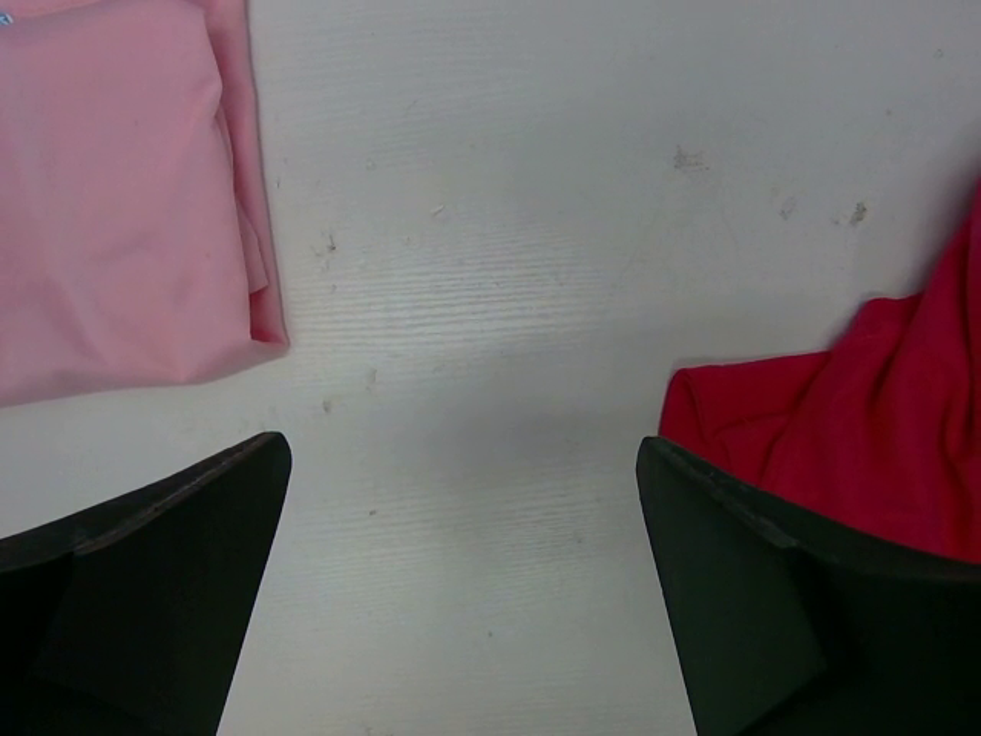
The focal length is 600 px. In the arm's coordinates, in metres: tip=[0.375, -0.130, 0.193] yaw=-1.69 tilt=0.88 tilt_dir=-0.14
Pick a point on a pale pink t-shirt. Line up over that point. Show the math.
Pale pink t-shirt: pixel (138, 261)
Spot straight below the gripper: (468, 408)
Error right in the image ≈ -0.166 m
Error up in the image ≈ 0.074 m
Image right, in the arm's axes = (cos(yaw), sin(yaw)) = (cos(-1.69), sin(-1.69)) = (-0.119, -0.993)
Image up, in the arm's axes = (-sin(yaw), cos(yaw)) = (0.993, -0.119)
Move = error right * image right + error up * image up = -0.166 * (-0.119, -0.993) + 0.074 * (0.993, -0.119) = (0.093, 0.156) m
Goal = tip + move = (0.375, -0.130) + (0.093, 0.156) = (0.468, 0.026) m
Distance to move = sqrt(0.093^2 + 0.156^2) = 0.182 m
Lined up before the move (within 0.02 m)? 0.182 >= 0.02, so no
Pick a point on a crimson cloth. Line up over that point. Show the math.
Crimson cloth: pixel (860, 430)
Spot straight below the gripper: (468, 408)
Error right in the image ≈ 0.185 m
Error up in the image ≈ -0.007 m
Image right, in the arm's axes = (cos(yaw), sin(yaw)) = (cos(-1.69), sin(-1.69)) = (-0.119, -0.993)
Image up, in the arm's axes = (-sin(yaw), cos(yaw)) = (0.993, -0.119)
Move = error right * image right + error up * image up = 0.185 * (-0.119, -0.993) + (-0.007) * (0.993, -0.119) = (-0.029, -0.183) m
Goal = tip + move = (0.375, -0.130) + (-0.029, -0.183) = (0.346, -0.313) m
Distance to move = sqrt((-0.029)^2 + (-0.183)^2) = 0.185 m
Lined up before the move (within 0.02 m)? 0.185 >= 0.02, so no
